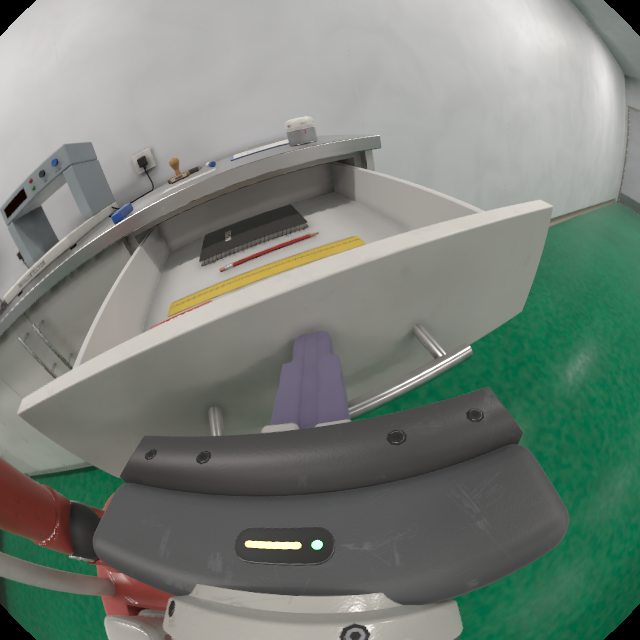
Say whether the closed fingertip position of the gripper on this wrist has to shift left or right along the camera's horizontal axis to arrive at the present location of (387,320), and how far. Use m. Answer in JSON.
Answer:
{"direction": "right", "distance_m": 0.048}

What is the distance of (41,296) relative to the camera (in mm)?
330

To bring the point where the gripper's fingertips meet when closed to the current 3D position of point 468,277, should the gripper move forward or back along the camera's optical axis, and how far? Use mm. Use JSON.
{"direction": "forward", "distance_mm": 21}

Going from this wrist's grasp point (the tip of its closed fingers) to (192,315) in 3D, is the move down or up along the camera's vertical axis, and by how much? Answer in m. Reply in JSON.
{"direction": "up", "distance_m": 0.019}

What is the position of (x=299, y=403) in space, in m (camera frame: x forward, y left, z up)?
(0.092, 0.008, -0.031)

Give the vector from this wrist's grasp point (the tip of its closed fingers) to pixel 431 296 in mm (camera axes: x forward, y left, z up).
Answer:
(18, -81, 33)

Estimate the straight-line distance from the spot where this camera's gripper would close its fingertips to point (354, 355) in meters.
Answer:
0.039

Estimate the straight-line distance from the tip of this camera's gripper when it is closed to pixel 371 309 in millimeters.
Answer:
41

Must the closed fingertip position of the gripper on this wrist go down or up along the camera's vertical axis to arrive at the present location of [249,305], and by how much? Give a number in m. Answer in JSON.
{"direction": "up", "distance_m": 0.023}

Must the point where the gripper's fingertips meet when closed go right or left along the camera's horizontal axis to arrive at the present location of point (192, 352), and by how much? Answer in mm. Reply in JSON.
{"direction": "left", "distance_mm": 68}

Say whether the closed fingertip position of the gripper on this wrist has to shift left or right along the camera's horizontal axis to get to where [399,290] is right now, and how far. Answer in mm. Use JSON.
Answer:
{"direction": "right", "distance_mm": 52}

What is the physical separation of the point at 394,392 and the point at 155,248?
0.544 meters

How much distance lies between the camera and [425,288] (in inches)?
6.39

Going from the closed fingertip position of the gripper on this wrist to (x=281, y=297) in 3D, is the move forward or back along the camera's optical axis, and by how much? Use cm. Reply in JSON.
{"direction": "back", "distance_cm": 2.3}

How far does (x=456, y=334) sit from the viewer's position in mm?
217

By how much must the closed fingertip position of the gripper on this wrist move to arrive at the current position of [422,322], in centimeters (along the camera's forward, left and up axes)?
(3.3, -8.0, 1.4)

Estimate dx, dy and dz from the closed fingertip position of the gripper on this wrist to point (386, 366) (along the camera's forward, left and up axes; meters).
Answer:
(0.052, -0.057, -0.022)

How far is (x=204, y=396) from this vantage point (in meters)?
0.154

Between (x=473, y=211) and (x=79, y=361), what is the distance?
443mm

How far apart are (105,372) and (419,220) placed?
1.296 ft
